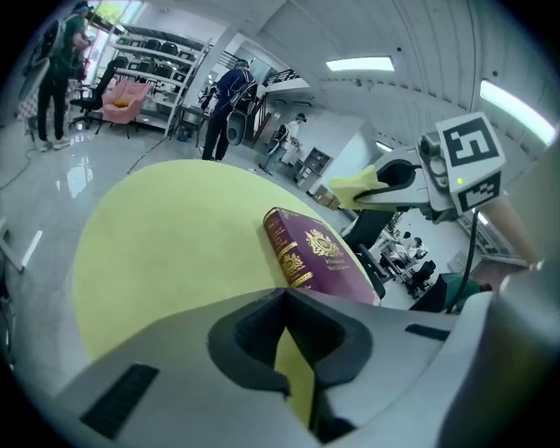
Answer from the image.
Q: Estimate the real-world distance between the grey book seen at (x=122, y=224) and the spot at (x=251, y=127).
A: I can't answer that: there isn't a grey book in the photo.
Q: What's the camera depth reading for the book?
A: 0.19 meters
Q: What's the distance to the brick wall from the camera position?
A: I can't tell, because I don't see any brick wall.
